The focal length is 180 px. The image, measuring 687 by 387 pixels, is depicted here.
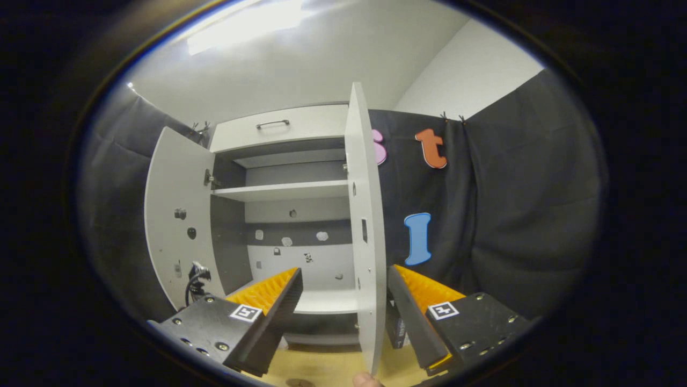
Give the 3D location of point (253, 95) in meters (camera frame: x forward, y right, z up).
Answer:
(1.459, -1.058, 1.348)

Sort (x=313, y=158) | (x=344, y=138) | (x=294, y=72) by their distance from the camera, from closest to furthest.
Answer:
1. (x=344, y=138)
2. (x=313, y=158)
3. (x=294, y=72)

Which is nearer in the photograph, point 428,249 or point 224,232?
point 224,232

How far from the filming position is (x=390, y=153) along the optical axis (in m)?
0.852

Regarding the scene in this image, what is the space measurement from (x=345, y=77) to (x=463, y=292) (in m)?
2.417

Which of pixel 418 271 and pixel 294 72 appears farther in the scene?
pixel 294 72

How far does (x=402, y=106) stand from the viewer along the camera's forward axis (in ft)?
5.984

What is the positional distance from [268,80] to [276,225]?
171.4 centimetres

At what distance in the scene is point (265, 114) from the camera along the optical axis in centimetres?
52.7

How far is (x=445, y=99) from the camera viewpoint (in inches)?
42.34

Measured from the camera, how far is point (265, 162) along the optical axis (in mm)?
698

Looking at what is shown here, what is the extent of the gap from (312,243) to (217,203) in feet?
1.499

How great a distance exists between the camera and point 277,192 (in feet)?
1.823

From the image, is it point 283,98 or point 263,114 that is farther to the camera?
point 283,98

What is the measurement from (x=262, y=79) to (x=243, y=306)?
6.742 ft

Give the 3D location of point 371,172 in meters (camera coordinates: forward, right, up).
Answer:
(0.228, 0.037, 0.039)

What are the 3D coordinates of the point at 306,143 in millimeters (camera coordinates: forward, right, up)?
(533, -127, 204)

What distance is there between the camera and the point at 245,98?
146.9 centimetres

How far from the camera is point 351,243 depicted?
2.478 ft

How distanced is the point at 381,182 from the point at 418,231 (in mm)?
341

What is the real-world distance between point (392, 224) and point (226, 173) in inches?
31.18

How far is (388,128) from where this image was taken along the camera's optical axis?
89.3 cm

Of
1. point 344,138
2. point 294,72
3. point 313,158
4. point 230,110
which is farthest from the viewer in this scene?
point 230,110
